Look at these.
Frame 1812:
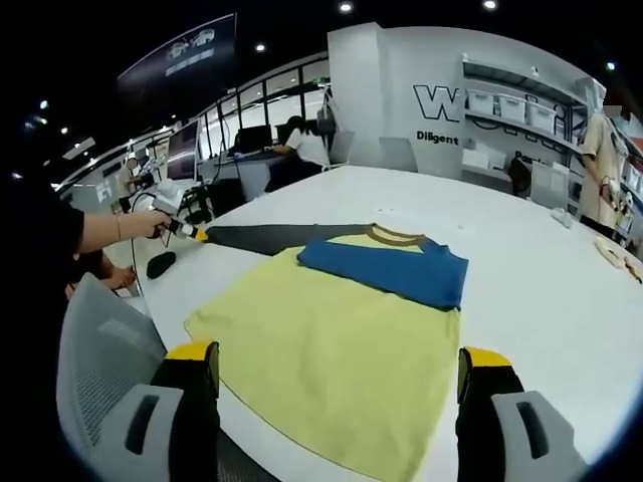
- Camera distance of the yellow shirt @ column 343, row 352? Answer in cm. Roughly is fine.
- 23 cm
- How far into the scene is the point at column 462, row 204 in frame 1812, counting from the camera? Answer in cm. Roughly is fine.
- 62 cm
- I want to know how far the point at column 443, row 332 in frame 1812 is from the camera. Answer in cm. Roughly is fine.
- 24 cm
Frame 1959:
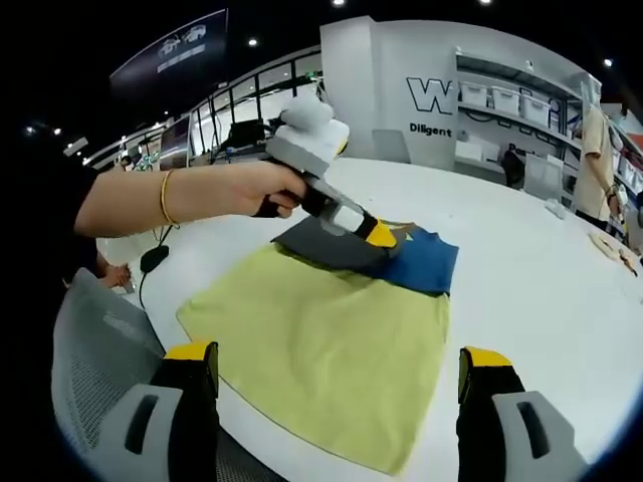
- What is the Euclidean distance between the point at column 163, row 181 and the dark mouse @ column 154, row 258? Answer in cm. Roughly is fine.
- 38 cm
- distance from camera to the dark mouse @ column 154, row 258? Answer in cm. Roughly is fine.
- 39 cm
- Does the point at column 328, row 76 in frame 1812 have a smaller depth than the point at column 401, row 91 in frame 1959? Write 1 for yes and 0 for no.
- 0
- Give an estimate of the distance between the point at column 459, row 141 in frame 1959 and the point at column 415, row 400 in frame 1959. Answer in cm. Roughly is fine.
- 216 cm
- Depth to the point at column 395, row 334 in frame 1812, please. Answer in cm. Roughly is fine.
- 25 cm
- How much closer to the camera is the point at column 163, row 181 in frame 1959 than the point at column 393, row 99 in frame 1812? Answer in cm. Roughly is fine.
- 192 cm
